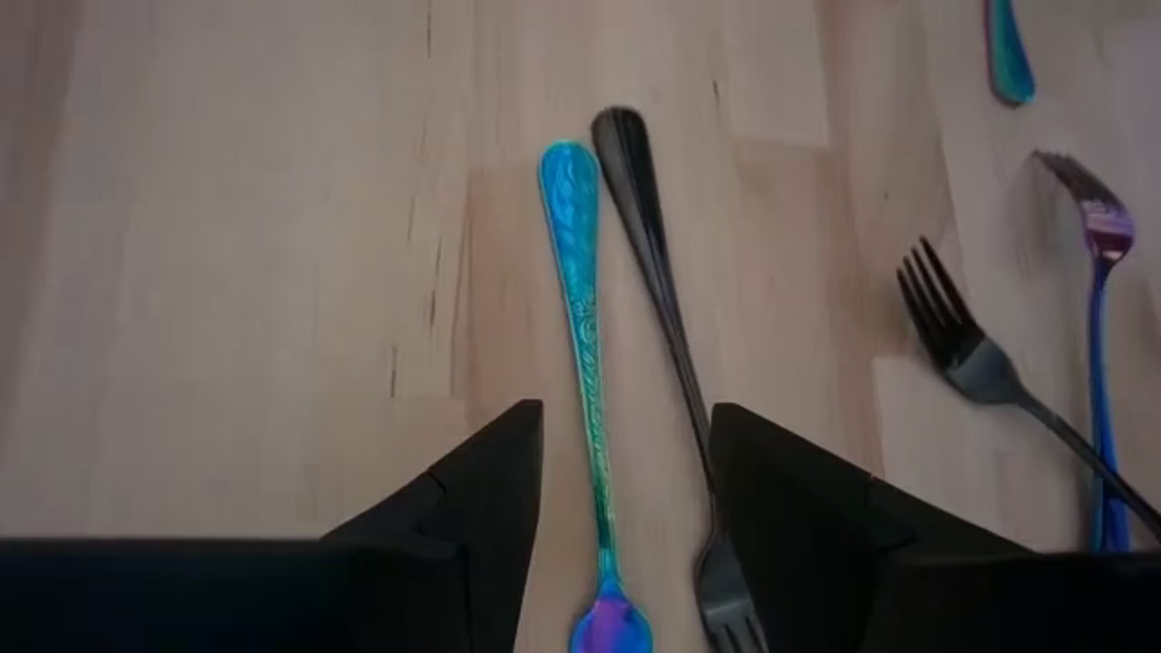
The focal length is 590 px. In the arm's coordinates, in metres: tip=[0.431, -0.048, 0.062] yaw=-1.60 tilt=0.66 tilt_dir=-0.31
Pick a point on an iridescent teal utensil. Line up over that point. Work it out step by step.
Iridescent teal utensil: pixel (623, 619)
Going straight down, the gripper lands at: (571, 460)
Offset right in the picture ≈ 0.016 m
Offset up in the picture ≈ -0.045 m
Picture right, in the arm's axes = (cos(yaw), sin(yaw)) = (cos(-1.60), sin(-1.60)) = (-0.029, -1.000)
Picture up, in the arm's axes = (-sin(yaw), cos(yaw)) = (1.000, -0.029)
Move = offset right × picture right + offset up × picture up = 0.016 × (-0.029, -1.000) + (-0.045) × (1.000, -0.029) = (-0.045, -0.015) m
Goal = tip + move = (0.431, -0.048) + (-0.045, -0.015) = (0.386, -0.063) m
Distance to move = √((-0.045)² + (-0.015)²) = 0.047 m
Lined up before moving (within 0.02 m)? 0.047 ≥ 0.02, so no
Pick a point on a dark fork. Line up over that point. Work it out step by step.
Dark fork: pixel (973, 363)
Going straight down, the gripper lands at: (571, 460)
Offset right in the picture ≈ 0.142 m
Offset up in the picture ≈ 0.034 m
Picture right, in the arm's axes = (cos(yaw), sin(yaw)) = (cos(-1.60), sin(-1.60)) = (-0.029, -1.000)
Picture up, in the arm's axes = (-sin(yaw), cos(yaw)) = (1.000, -0.029)
Move = offset right × picture right + offset up × picture up = 0.142 × (-0.029, -1.000) + 0.034 × (1.000, -0.029) = (0.030, -0.143) m
Goal = tip + move = (0.431, -0.048) + (0.030, -0.143) = (0.461, -0.191) m
Distance to move = √(0.030² + (-0.143)²) = 0.146 m
Lined up before moving (within 0.02 m)? 0.146 ≥ 0.02, so no
